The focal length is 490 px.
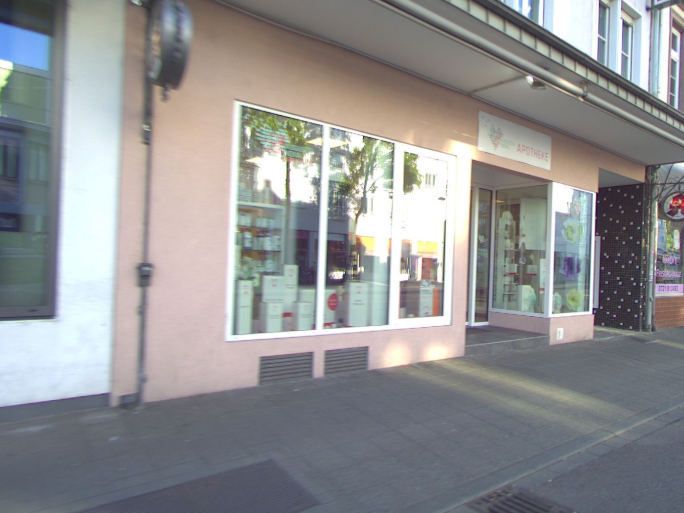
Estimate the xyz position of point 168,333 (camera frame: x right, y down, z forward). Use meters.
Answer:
(-1.52, 0.66, 4.48)

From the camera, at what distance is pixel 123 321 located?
14.0ft

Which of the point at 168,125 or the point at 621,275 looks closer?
the point at 168,125

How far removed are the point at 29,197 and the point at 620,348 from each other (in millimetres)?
8325

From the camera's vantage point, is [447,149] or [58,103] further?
[447,149]

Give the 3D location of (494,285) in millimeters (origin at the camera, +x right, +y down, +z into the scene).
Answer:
(2883, 527, 9020)

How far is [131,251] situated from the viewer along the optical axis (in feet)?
14.1

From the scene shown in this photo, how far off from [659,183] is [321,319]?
8778 mm

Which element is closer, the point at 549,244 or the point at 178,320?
the point at 178,320

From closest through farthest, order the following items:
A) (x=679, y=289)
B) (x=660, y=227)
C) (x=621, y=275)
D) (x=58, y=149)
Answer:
(x=58, y=149) < (x=621, y=275) < (x=679, y=289) < (x=660, y=227)

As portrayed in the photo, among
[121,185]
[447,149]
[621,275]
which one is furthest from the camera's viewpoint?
[621,275]

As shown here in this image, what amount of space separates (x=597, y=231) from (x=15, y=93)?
434 inches

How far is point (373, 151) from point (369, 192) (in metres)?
0.48

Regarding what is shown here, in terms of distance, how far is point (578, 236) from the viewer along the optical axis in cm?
879

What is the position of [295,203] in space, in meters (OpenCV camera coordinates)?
(-0.54, -0.60, 5.90)

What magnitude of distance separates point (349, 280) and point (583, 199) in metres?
5.18

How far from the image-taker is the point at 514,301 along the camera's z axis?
922cm

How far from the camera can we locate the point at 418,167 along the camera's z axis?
7291mm

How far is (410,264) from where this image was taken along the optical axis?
708 centimetres

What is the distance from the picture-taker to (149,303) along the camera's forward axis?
4.34 metres

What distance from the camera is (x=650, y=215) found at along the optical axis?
10216mm

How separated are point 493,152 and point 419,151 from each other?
4.80 feet

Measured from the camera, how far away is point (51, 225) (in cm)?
399
